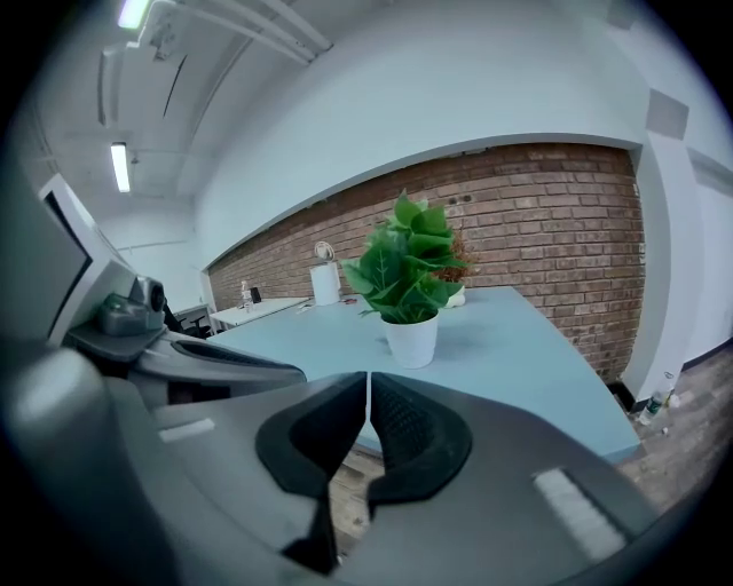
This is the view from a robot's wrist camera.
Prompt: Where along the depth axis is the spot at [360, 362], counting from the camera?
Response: ~34.1 cm.

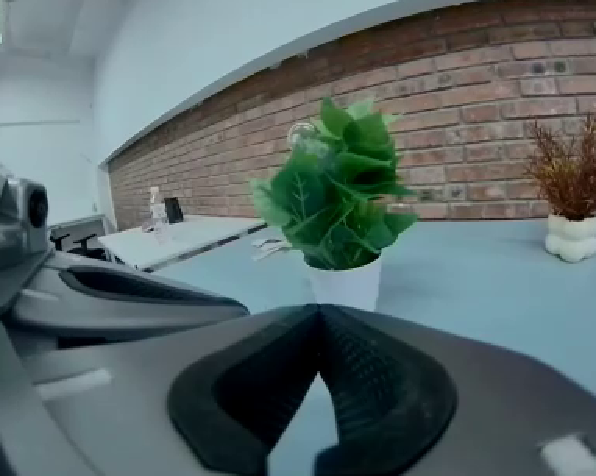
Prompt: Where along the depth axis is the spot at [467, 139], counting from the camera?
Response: ~53.2 cm.

